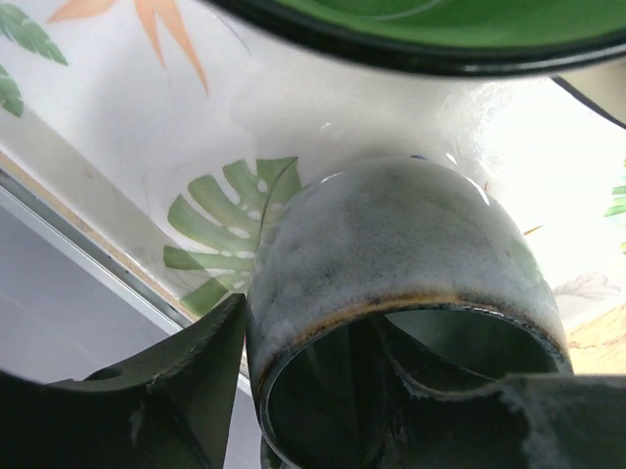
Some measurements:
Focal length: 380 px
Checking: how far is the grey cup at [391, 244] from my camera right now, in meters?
The camera is 0.102 m from the grey cup at [391, 244].
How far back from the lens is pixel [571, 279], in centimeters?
18.3 cm from the camera.
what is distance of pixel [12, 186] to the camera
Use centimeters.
Roughly 18.7 cm from the viewpoint.
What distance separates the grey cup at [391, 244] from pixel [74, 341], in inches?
7.3 in or so.
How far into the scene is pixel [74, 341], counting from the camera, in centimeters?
Estimated at 19.9 cm.
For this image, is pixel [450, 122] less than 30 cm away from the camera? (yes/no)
yes
